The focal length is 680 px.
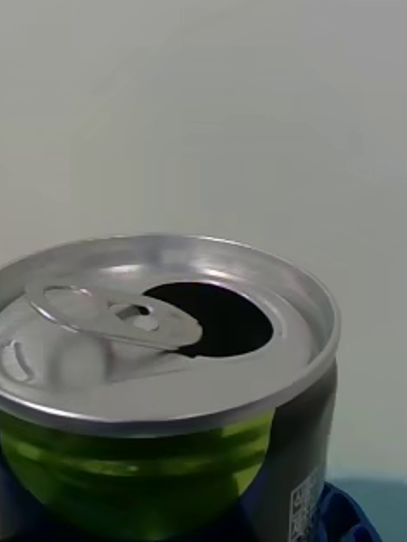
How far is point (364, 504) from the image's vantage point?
30.8cm

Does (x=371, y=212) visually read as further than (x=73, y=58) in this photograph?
No

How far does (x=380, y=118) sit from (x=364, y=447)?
0.189m

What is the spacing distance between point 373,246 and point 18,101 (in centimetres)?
25.8

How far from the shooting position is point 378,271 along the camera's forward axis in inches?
14.11

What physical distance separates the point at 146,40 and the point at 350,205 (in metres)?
0.148

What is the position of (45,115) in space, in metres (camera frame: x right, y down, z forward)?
(-0.105, -0.104, 0.447)

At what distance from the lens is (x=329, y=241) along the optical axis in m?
0.367

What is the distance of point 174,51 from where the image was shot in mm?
377

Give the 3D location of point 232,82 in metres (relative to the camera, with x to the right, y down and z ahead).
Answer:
(0.015, -0.100, 0.365)

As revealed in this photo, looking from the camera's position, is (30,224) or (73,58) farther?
(30,224)

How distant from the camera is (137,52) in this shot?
0.391m

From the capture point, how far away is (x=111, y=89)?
1.344 ft

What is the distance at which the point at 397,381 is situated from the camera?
1.228 feet

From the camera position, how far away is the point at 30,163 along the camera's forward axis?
0.472 meters

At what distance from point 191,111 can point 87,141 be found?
8.4 cm

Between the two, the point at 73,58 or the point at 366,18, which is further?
the point at 73,58
